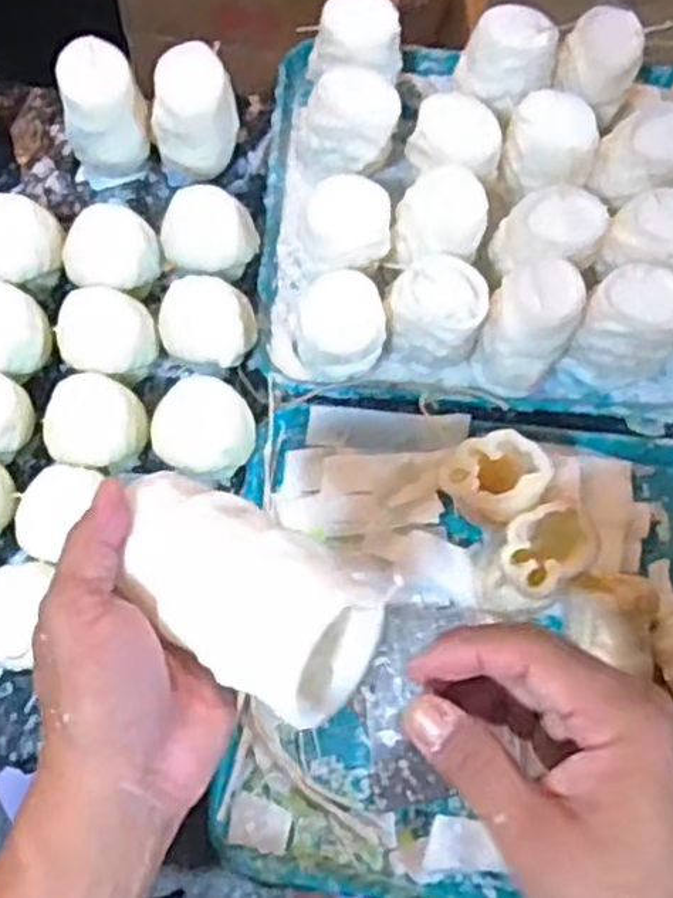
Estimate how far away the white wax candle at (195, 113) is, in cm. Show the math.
Edges: (179, 44), (207, 181)
Actual size ≈ 11.9 cm
Size in pixels = √((207 − 179)² + (181 − 44)²) = 140 px
Focal length ≈ 890 px
Depth = focal length × actual size ÷ size in pixels = 890 × 11.9 ÷ 140 = 75.7 cm
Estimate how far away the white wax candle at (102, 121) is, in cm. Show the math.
Edges: (90, 35), (118, 185)
Actual size ≈ 13.1 cm
Size in pixels = √((118 − 90)² + (185 − 35)²) = 153 px
Depth = focal length × actual size ÷ size in pixels = 890 × 13.1 ÷ 153 = 76.2 cm
